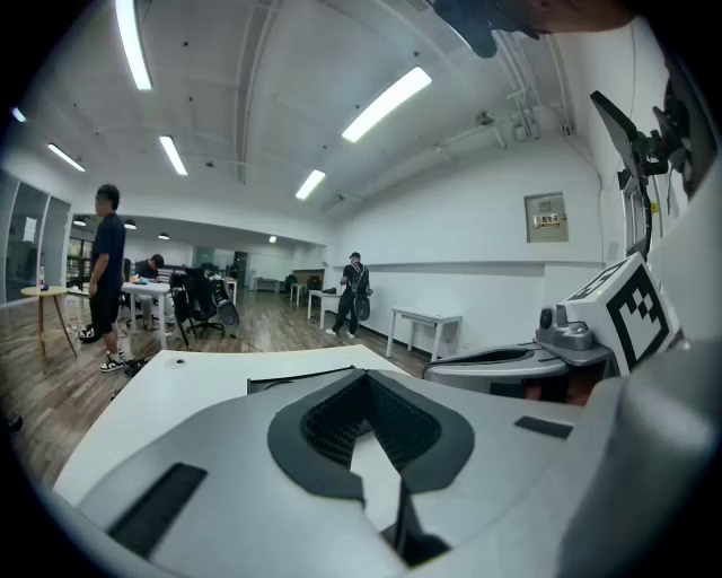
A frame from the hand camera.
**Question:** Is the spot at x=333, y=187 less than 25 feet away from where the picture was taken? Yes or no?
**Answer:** Yes.

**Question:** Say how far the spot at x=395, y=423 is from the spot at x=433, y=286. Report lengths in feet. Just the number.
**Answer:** 8.5

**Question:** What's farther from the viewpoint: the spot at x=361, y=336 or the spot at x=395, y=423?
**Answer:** spot at x=361, y=336

